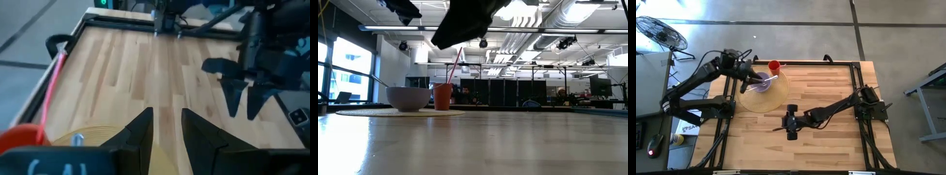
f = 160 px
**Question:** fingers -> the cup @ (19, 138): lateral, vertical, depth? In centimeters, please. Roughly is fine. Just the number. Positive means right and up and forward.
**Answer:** (-26, -13, +14)

